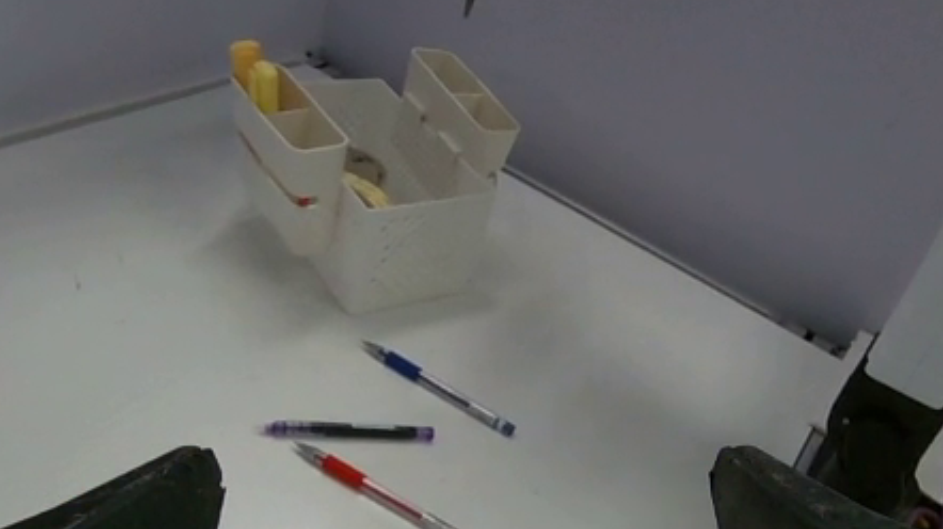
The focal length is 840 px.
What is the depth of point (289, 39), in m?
1.014
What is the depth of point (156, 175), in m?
0.741
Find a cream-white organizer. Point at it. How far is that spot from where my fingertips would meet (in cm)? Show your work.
Where the fingertips would meet: at (463, 461), depth ≈ 14.9 cm
Cream-white organizer: at (419, 222), depth ≈ 63.3 cm
Ahead = object depth - fingertip depth = 63.3 - 14.9 = 48.4 cm
Right of the fingertips ≈ -5.3 cm
Down from the fingertips ≈ -12.8 cm
Total distance = sqrt(ahead^2 + right^2 + down^2) = sqrt(48.4^2 + (-5.3)^2 + (-12.8)^2) = 50.3 cm
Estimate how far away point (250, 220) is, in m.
0.728
